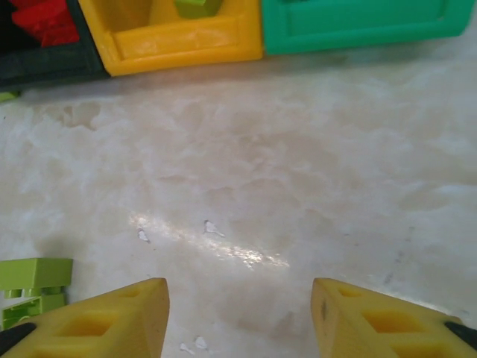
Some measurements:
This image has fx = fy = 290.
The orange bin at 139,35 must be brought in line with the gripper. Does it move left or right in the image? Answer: Right.
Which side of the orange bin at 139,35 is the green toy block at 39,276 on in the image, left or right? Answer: Left.
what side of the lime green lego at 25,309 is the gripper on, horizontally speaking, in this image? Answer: Right.
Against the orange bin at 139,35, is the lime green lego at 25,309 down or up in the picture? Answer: Down.
